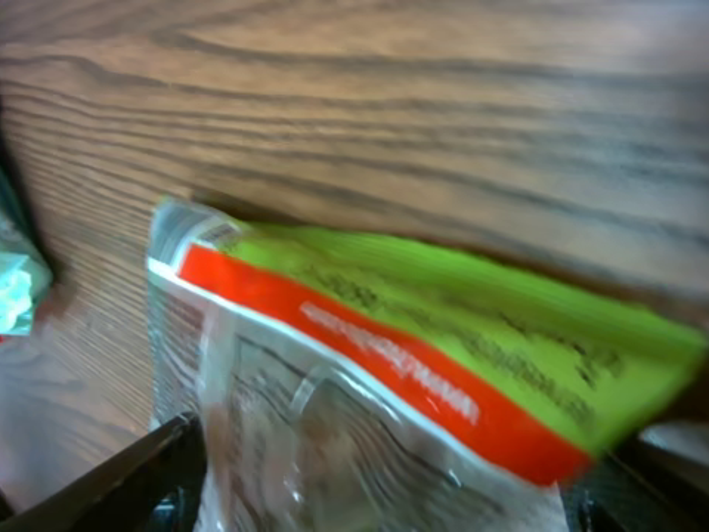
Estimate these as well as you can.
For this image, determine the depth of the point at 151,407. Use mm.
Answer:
213 mm or so.
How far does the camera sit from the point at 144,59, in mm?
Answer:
About 159 mm from the camera.
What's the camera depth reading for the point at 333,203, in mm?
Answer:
The camera is 122 mm from the point at 333,203.
